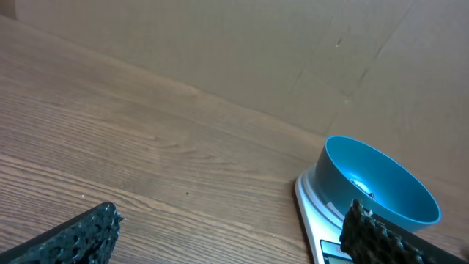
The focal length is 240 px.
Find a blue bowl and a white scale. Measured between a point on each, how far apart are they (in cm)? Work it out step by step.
Blue bowl: at (359, 174), depth ≈ 41.7 cm
White scale: at (323, 219), depth ≈ 33.3 cm
Offset in the image plane ≈ 10.6 cm
Depth offset = 41.7 - 33.3 = 8.4 cm
Total distance = √(offset in the image plane² + depth offset²) = √(10.6² + 8.4²) = 13.5 cm
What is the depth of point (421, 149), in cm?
68.2
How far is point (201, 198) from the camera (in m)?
0.314
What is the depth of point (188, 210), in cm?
29.2
